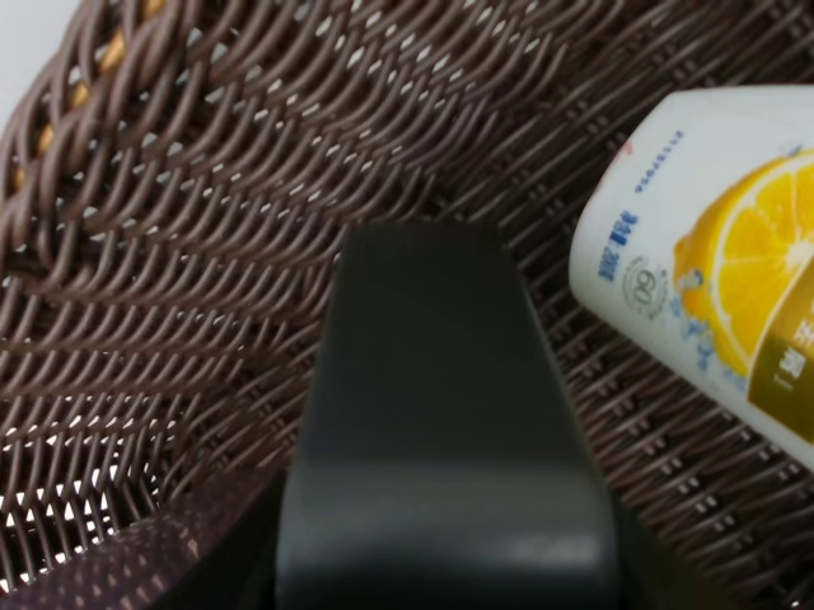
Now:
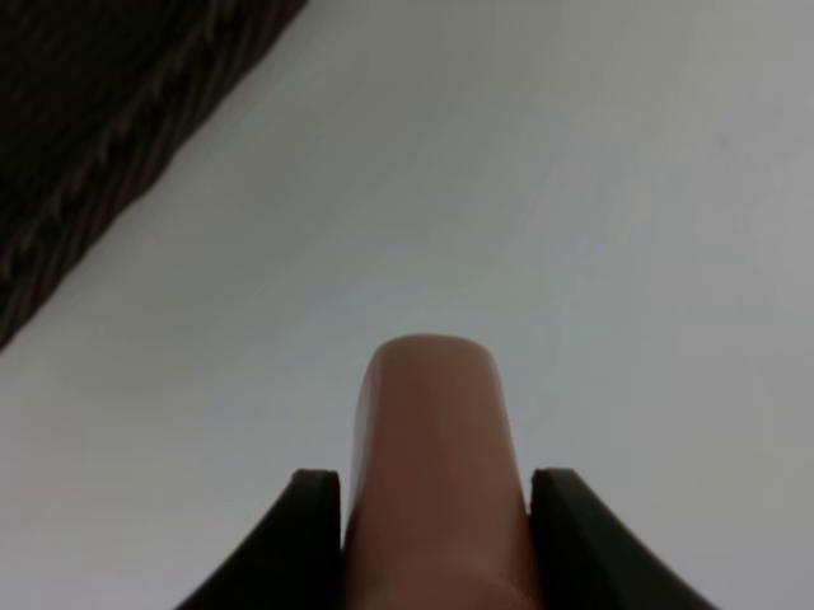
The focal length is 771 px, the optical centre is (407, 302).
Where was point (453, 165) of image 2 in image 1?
out of view
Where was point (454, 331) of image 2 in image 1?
out of view
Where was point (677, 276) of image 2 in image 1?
out of view
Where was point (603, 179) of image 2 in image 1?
out of view
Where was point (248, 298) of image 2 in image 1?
out of view
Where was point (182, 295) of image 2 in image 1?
out of view
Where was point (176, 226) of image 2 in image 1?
out of view
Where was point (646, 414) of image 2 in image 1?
out of view
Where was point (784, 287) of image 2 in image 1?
out of view
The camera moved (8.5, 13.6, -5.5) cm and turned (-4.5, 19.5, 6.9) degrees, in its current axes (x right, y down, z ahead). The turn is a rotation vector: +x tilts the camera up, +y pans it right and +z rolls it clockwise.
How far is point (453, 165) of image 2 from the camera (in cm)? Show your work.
Match in image 1: out of view, so can't triangulate
Depth by eye ≈ 29.5 cm
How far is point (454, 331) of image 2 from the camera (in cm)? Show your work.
Match in image 1: out of view, so can't triangulate
Depth by eye ≈ 31.0 cm
